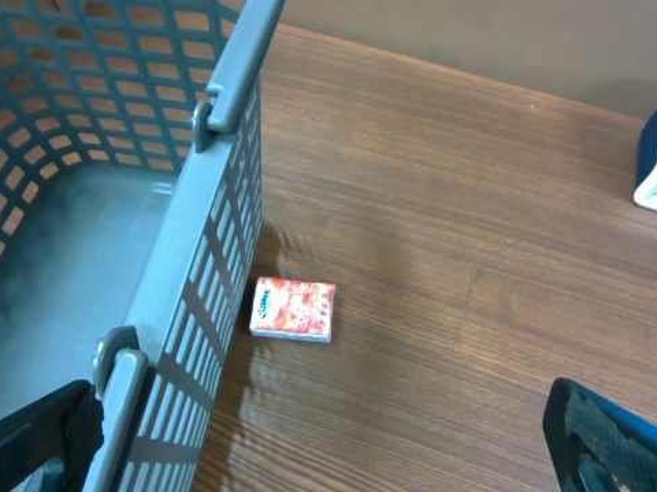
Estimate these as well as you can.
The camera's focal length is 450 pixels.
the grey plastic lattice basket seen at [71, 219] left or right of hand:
Left.
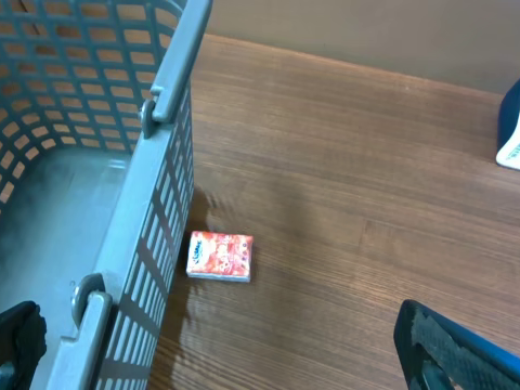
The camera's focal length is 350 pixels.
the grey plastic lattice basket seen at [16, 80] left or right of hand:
Left.
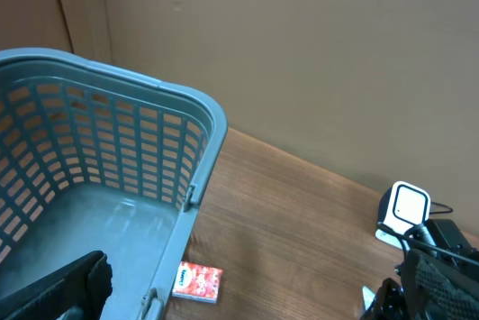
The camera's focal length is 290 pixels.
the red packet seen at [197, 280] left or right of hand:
Left.
